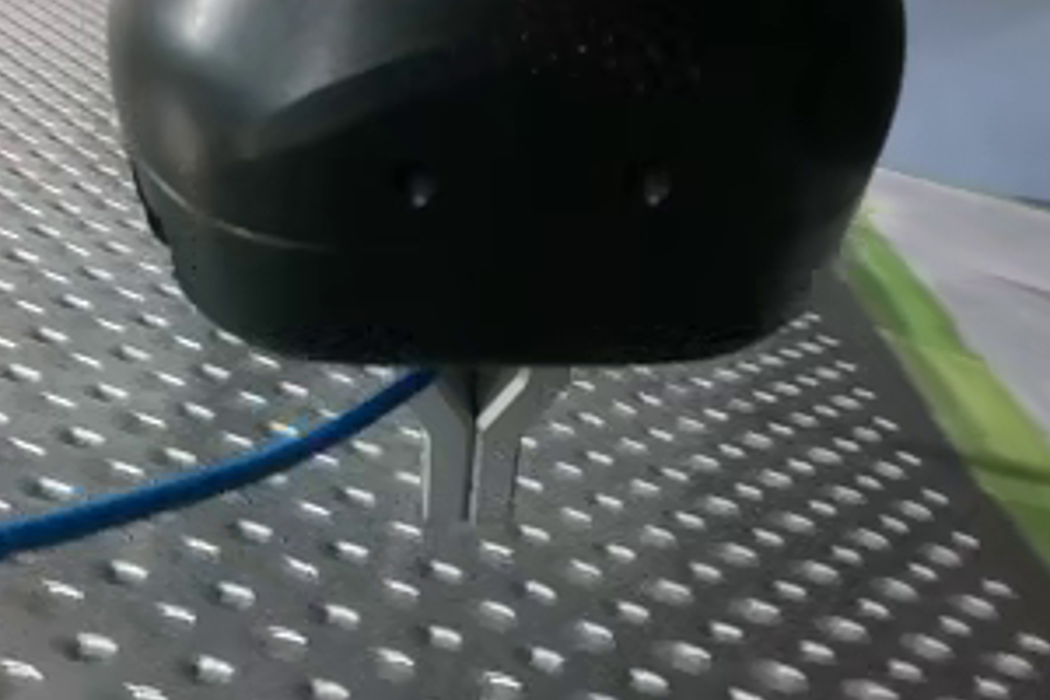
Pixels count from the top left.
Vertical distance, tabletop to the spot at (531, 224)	4.0 inches
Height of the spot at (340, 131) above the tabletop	4.2 inches
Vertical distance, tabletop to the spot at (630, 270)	3.9 inches
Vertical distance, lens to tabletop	5.0 inches
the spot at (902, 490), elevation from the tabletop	0.0 inches
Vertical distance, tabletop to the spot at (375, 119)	4.2 inches
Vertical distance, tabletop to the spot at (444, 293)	3.7 inches
